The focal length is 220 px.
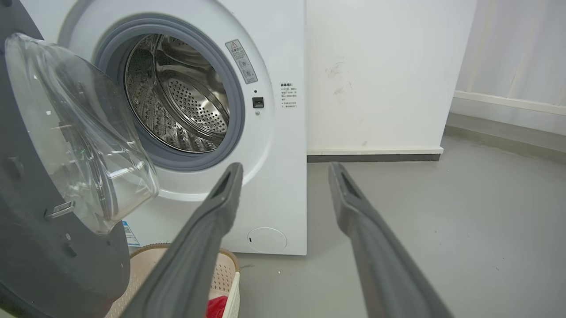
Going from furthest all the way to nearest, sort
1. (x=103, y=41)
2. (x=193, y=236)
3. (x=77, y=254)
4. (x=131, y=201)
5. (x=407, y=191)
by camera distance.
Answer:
(x=407, y=191)
(x=103, y=41)
(x=131, y=201)
(x=77, y=254)
(x=193, y=236)

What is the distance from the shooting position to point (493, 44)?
1215 mm

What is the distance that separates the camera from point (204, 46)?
40.9 centimetres

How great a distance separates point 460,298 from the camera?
0.53 m

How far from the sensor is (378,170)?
3.517 ft

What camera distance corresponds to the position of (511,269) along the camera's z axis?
0.58 meters

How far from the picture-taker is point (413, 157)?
1.10m

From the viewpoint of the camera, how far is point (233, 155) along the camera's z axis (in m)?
0.52

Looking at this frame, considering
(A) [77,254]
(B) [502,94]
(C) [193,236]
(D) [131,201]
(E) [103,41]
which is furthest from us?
(B) [502,94]

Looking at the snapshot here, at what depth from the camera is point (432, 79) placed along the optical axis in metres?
0.93

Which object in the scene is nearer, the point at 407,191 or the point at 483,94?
the point at 407,191

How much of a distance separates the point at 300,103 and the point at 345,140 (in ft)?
2.37

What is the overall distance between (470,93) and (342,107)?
987 millimetres

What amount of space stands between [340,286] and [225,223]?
626 mm

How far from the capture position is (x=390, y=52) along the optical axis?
893 millimetres

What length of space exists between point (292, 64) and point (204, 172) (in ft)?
1.10

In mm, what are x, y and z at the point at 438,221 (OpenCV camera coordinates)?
(559, 229, 759)

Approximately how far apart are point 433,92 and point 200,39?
997mm

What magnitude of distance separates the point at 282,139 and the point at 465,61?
1.45m

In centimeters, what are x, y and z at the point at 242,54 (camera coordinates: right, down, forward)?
(-7.1, -19.4, 41.1)

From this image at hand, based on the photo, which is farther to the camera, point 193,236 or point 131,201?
point 131,201

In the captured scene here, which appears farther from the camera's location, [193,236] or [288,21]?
[288,21]

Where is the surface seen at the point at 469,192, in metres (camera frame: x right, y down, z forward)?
(0.777, 0.146, 0.874)
